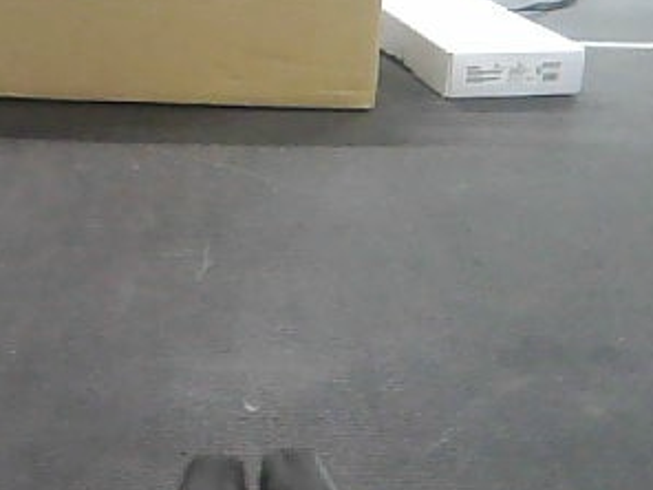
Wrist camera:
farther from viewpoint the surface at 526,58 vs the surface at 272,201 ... The surface at 526,58.
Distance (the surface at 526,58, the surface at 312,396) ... 658 mm.
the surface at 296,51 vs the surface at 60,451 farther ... The surface at 296,51.
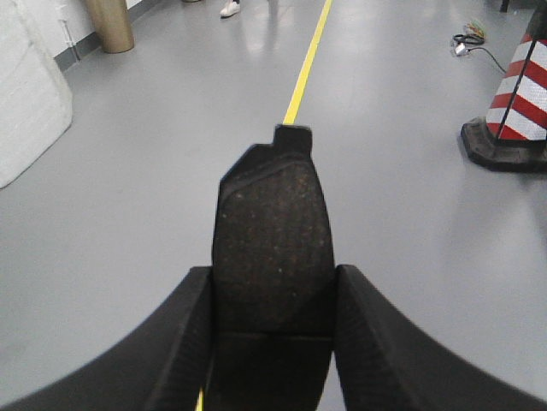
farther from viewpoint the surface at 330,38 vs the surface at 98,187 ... The surface at 330,38.
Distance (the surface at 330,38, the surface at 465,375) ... 3348 mm.
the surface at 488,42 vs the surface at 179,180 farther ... The surface at 488,42.
